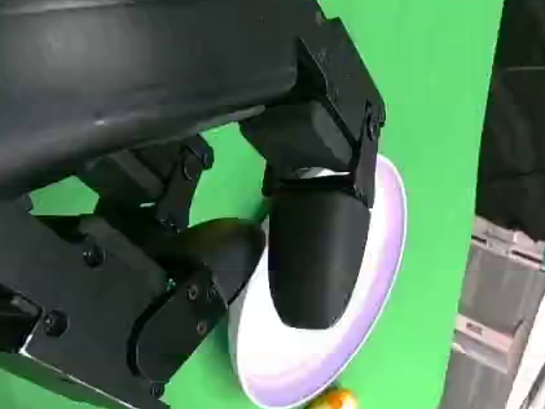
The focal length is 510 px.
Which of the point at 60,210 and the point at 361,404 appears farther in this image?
the point at 361,404

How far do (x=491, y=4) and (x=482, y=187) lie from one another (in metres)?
0.692

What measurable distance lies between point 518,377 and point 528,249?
1.389 ft

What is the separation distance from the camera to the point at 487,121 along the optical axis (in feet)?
3.338

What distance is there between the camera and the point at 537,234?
106.0 centimetres

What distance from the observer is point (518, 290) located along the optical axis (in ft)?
4.590

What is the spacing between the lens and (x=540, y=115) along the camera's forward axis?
0.938 metres

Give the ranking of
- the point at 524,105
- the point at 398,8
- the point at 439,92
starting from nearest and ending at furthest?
the point at 398,8, the point at 439,92, the point at 524,105

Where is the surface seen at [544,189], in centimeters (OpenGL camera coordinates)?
(55.4, 3.1, -100.5)

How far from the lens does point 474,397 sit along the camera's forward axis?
2.241 meters

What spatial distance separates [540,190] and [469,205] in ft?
1.661

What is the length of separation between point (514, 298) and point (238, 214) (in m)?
1.355

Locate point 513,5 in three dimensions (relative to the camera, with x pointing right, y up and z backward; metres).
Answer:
(0.421, 0.349, -0.878)

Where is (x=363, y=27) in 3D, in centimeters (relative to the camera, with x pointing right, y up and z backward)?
(5.9, 11.5, -33.4)

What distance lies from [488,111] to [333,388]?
2.446 feet

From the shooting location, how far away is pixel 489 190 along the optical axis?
1089 millimetres

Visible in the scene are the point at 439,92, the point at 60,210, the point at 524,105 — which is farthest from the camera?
the point at 524,105

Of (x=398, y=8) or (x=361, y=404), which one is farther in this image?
(x=361, y=404)

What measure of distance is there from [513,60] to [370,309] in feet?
2.306

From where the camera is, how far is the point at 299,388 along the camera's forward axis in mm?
388

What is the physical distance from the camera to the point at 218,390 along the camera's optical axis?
1.104ft

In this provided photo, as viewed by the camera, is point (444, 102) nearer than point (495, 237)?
Yes

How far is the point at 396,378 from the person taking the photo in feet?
1.987
